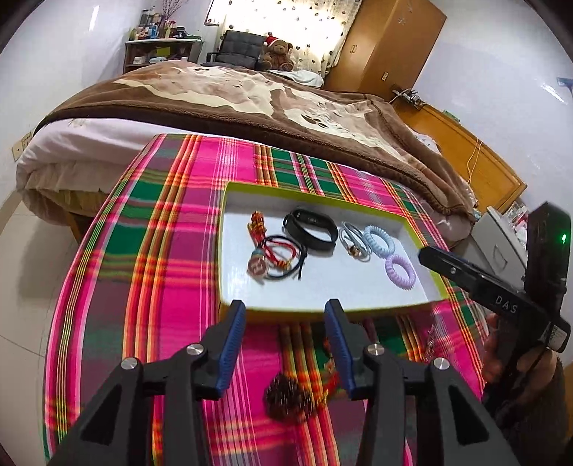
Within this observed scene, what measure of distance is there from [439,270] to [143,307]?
0.808 ft

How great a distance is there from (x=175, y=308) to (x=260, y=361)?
3.15 inches

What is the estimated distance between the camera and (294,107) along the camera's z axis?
0.967 meters

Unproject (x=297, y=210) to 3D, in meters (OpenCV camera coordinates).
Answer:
(0.013, -0.027, 0.271)

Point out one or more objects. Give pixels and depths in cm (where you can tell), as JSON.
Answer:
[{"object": "green-rimmed tray", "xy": [228, 251], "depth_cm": 21.9}, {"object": "grey cord bracelet", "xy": [353, 242]}, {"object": "blurred brown pompom", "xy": [289, 398], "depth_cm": 13.1}, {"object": "black fitness band", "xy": [310, 230]}]

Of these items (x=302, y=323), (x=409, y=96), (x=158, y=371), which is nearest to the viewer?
(x=158, y=371)

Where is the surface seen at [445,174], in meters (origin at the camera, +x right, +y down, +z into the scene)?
(0.739, -0.285, 0.856)

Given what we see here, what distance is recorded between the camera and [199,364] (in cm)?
6.8

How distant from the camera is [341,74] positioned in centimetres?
189.5

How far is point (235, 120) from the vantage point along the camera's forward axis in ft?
1.587

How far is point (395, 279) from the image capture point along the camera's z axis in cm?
26.4

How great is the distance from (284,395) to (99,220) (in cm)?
24.2

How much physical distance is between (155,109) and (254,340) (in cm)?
54.6

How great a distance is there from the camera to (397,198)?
0.445 m

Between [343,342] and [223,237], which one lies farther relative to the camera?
[223,237]

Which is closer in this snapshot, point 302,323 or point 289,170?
point 302,323

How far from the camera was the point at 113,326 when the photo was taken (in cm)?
12.8

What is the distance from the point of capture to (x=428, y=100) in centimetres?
147.3
